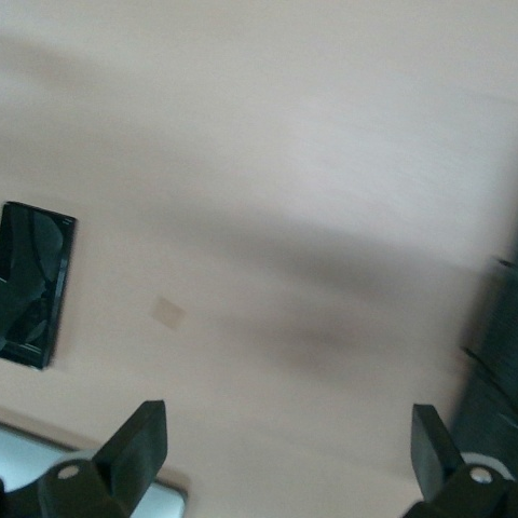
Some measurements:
For the fingers to point straight at the phone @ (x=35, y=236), how much horizontal and vertical travel is needed? Don't use digits.

twenty-six centimetres to the left, five centimetres up

Moving forward 10 centimetres along where it's aimed, does the hand stay short of the phone?

yes

